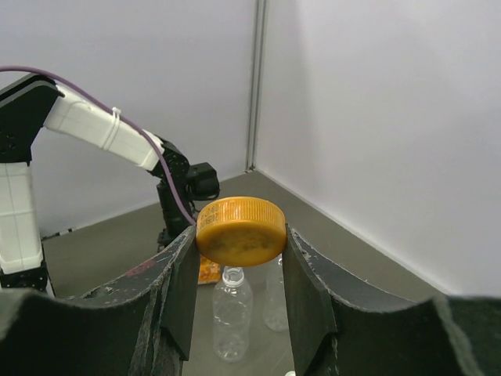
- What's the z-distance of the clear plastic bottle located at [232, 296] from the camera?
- 17.9 inches
